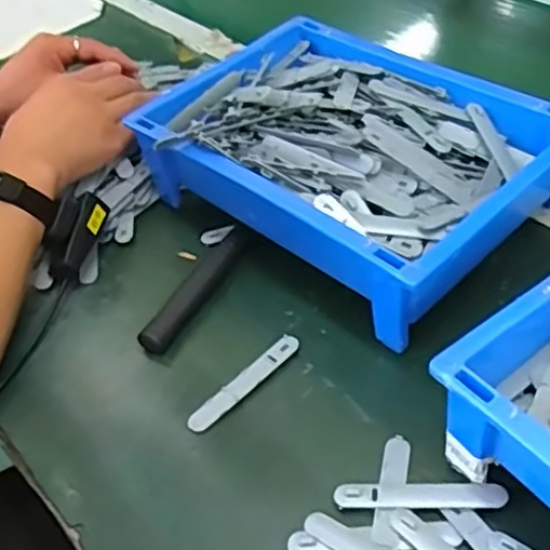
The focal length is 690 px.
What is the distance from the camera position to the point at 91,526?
0.411m

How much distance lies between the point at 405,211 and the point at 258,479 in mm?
203

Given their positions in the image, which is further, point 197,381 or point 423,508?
point 197,381

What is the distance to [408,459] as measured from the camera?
412 mm

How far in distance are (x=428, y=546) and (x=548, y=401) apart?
0.102 m

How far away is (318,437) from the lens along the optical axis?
0.432 meters

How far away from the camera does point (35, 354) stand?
510 mm

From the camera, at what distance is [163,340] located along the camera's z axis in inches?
19.48

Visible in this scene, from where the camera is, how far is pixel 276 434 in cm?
43.8

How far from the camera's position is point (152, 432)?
0.449 meters

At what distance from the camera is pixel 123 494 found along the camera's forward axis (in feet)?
1.387

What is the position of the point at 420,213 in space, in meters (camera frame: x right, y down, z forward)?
(0.101, -0.043, 0.473)

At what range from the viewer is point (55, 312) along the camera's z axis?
536 mm

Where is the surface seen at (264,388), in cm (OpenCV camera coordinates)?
(-0.7, 7.6, 46.4)

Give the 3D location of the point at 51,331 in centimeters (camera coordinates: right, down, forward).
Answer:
(-16.8, 4.2, 52.4)

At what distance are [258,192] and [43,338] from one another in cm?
19.6

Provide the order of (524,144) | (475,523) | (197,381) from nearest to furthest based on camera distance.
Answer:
1. (475,523)
2. (197,381)
3. (524,144)

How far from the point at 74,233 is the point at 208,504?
0.243 meters

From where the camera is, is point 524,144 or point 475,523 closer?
point 475,523

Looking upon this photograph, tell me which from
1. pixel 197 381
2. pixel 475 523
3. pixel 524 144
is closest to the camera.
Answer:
pixel 475 523

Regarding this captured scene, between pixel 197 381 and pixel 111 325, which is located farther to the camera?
pixel 111 325

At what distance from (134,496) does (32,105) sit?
335mm

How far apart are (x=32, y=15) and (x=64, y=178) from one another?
536 mm
